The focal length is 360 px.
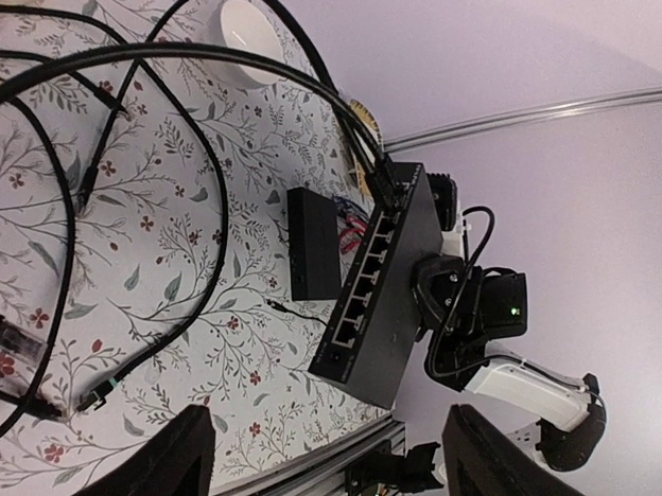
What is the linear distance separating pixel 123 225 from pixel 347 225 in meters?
0.436

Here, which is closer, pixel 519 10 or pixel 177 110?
pixel 177 110

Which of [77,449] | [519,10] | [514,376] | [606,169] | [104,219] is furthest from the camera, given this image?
[606,169]

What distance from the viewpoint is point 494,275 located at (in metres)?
0.375

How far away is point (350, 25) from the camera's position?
0.585 m

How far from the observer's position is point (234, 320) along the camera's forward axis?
390 mm

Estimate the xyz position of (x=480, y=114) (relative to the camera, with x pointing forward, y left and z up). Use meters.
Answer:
(0.851, -0.392, 0.348)

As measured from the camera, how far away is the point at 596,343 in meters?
0.642

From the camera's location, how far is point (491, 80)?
2.328 feet

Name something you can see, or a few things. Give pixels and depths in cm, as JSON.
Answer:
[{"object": "shorter black box", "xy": [313, 242], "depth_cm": 51.0}, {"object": "black plug", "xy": [382, 181], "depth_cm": 21.3}]

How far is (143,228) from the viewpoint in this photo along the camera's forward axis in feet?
0.988

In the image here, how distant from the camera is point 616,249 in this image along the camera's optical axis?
658 millimetres

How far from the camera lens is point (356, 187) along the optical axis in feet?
2.427

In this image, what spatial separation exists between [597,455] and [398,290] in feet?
2.597

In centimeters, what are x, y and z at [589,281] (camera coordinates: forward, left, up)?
(68.1, -59.0, -7.9)

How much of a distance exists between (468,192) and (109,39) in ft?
2.721

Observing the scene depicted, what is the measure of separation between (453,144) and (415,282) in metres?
0.777

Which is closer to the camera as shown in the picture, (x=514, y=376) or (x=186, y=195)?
(x=186, y=195)
